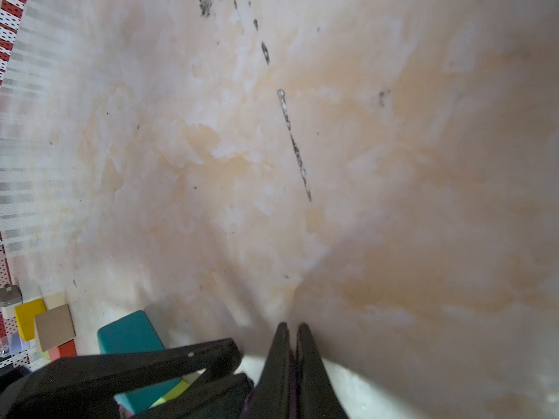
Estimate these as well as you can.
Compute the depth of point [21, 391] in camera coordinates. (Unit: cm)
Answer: 9.6 cm, roughly.
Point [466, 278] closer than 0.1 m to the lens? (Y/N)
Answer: Y
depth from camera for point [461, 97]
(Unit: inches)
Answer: Approximately 2.4 in.
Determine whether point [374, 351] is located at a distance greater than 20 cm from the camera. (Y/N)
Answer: N
